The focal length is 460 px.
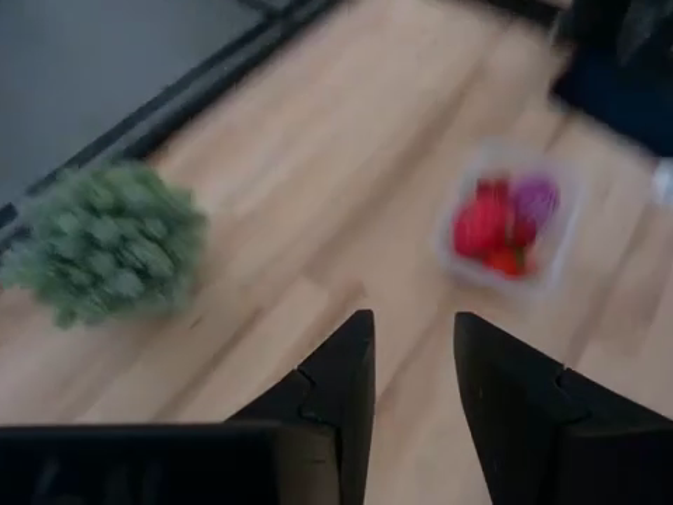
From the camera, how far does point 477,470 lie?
37.2 centimetres

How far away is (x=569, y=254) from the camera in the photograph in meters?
0.472

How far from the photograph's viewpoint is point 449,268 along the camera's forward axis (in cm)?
46.7

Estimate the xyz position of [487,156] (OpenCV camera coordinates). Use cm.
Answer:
(18.5, -11.8, 54.3)

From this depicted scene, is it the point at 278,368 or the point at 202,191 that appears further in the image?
the point at 202,191

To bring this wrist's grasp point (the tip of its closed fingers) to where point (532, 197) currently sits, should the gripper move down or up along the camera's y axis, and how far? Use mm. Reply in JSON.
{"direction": "up", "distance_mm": 78}

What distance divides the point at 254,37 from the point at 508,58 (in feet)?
1.192

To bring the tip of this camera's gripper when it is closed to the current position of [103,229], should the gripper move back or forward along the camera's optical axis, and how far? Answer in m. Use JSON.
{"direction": "forward", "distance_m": 0.236}

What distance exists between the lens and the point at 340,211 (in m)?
0.507

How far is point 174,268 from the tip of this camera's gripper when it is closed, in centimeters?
31.6

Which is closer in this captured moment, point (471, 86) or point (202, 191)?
point (202, 191)

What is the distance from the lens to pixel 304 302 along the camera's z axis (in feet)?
1.490

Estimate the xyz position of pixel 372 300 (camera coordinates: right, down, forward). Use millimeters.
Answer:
(36, 48, 452)

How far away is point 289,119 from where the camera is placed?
22.79 inches

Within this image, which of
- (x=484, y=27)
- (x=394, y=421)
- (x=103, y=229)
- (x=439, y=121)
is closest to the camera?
(x=103, y=229)

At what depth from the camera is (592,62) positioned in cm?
61.1

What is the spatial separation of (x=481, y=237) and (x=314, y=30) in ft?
1.387

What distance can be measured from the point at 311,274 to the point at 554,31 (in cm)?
53.4

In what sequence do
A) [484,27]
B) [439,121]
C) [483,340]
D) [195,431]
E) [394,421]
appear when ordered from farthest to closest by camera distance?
[484,27], [439,121], [394,421], [483,340], [195,431]

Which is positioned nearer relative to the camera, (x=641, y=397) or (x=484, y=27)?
(x=641, y=397)

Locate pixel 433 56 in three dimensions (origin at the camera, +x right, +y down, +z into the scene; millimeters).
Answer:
(140, -279, 639)

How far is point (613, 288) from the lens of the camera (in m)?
0.450

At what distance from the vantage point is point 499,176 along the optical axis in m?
0.527

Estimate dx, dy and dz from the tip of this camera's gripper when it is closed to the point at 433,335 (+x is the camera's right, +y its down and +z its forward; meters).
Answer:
(0.075, 0.061, 0.324)

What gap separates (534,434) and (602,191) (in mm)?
543

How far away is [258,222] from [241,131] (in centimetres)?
13.9

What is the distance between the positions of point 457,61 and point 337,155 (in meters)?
0.246
